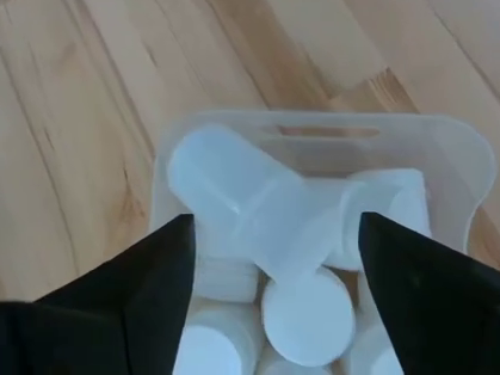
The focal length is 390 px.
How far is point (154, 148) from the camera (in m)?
0.252
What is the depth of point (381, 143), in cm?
23.6
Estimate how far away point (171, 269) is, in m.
0.080
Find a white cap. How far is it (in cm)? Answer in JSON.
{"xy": [308, 314], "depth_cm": 15.4}
